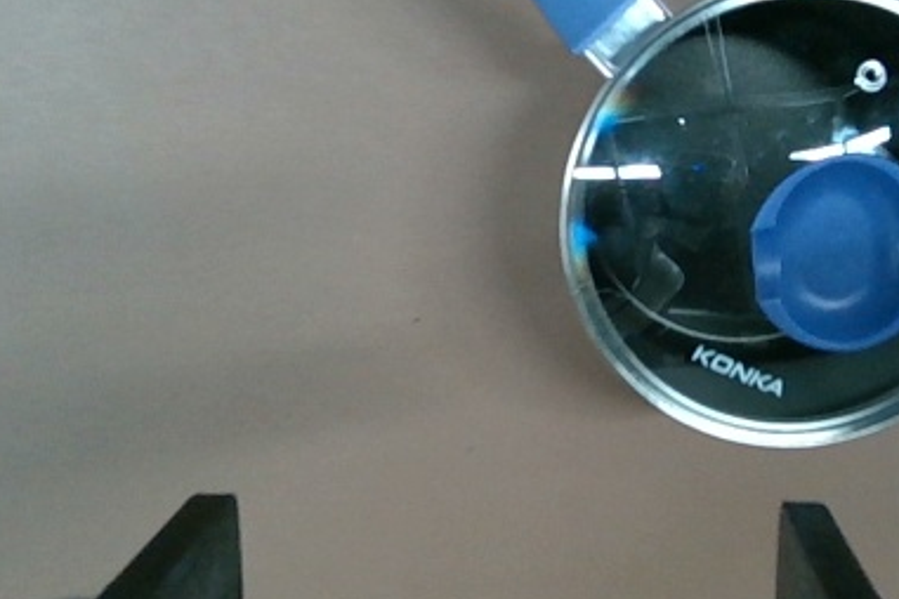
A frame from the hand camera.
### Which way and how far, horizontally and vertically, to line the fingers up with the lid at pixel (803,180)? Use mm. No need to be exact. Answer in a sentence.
Before approaching the lid at pixel (803,180), the arm must first move 82 millimetres to the right and 60 millimetres up.

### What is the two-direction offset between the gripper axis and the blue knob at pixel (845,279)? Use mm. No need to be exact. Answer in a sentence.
To line the gripper up with the blue knob at pixel (845,279), it should move 97 millimetres to the right and 29 millimetres up.

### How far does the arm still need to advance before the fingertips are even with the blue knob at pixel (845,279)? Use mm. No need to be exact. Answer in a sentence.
Looking down the gripper's axis, the fingertips are behind the blue knob at pixel (845,279) by 124 millimetres.

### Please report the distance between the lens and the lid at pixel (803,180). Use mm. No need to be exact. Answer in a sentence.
The camera is separated from the lid at pixel (803,180) by 279 millimetres.

